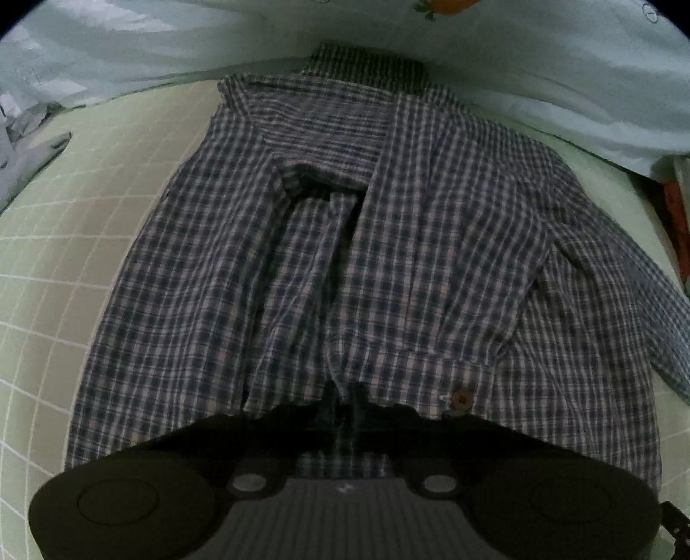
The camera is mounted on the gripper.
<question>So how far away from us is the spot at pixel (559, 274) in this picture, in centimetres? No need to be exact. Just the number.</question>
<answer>21</answer>
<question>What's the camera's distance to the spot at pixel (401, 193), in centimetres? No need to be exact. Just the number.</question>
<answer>21</answer>
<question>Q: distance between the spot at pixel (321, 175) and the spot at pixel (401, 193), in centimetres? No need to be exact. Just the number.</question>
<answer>6</answer>
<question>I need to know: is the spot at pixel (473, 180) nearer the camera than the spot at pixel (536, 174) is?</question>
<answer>Yes</answer>
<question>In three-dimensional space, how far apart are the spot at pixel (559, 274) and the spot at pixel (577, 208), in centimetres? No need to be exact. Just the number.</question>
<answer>11</answer>
